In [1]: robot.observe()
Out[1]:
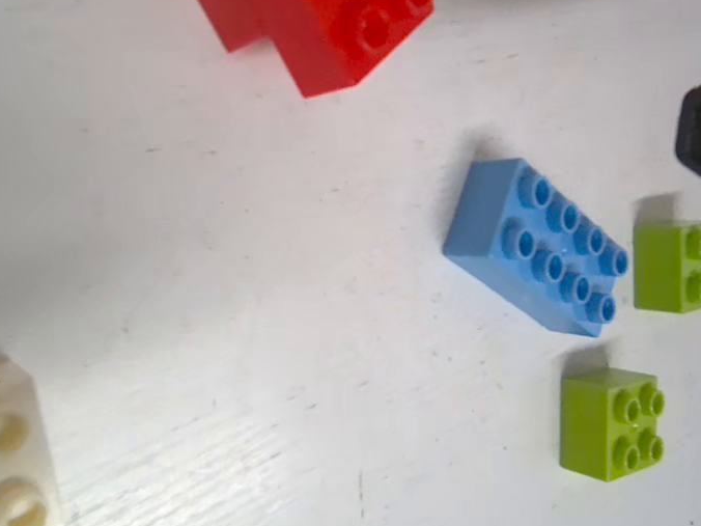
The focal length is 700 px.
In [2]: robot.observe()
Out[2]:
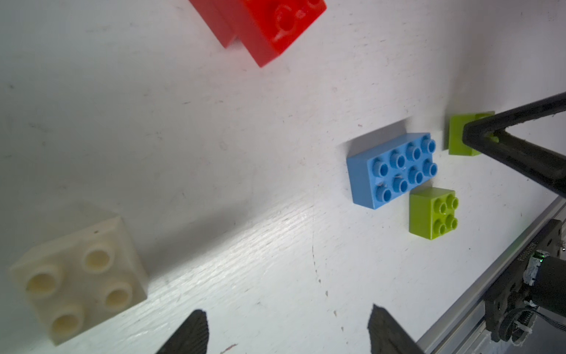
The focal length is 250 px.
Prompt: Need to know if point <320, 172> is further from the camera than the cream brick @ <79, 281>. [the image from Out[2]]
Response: yes

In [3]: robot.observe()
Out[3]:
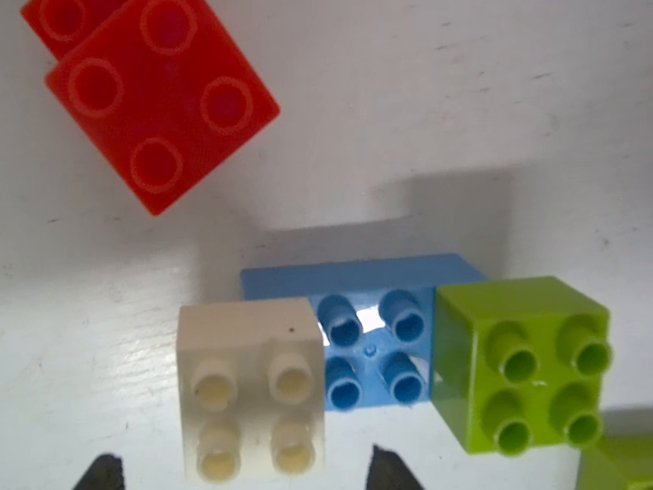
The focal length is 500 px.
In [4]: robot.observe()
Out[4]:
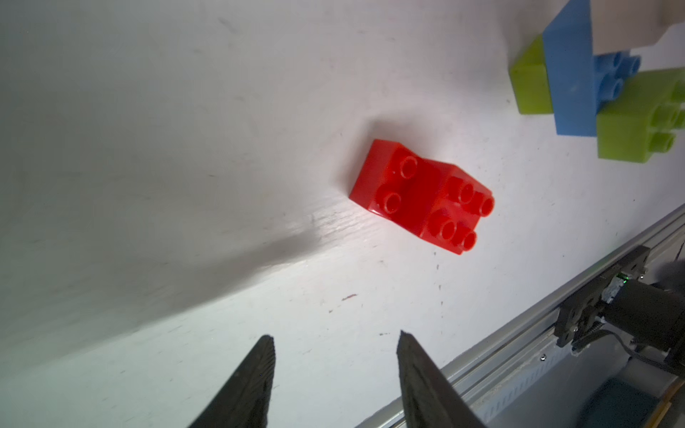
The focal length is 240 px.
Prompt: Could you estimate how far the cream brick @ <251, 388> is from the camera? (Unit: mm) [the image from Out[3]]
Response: 107mm

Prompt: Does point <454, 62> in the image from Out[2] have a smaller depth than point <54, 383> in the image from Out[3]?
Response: no

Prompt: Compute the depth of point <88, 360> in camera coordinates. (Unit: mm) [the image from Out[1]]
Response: 153mm

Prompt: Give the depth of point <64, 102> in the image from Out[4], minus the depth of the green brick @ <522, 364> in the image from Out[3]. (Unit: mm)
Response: -49mm

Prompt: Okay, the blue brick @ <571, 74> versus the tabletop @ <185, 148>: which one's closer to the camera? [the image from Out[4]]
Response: the tabletop

